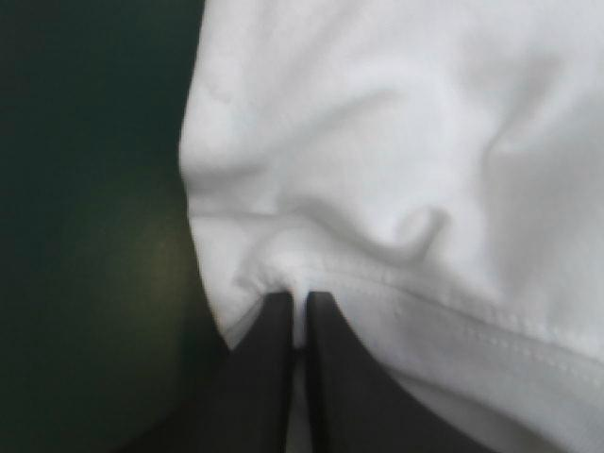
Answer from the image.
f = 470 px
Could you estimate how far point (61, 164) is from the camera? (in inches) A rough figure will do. 5 in
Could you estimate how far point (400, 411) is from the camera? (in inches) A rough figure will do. 3 in
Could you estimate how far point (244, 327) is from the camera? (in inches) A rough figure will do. 4 in
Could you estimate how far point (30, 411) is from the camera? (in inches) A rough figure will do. 5 in
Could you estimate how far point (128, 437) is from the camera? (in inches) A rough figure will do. 5 in
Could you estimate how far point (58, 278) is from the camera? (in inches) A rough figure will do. 5 in
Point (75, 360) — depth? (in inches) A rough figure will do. 5 in
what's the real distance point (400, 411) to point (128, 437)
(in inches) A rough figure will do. 3 in
